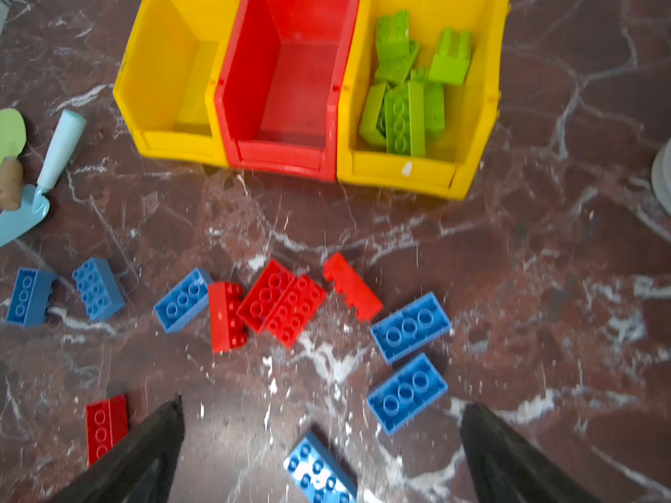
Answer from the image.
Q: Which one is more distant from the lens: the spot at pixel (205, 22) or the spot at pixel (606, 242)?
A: The spot at pixel (205, 22).
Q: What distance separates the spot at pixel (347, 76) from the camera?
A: Around 24 centimeters.
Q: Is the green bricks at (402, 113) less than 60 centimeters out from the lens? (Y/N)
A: Y.
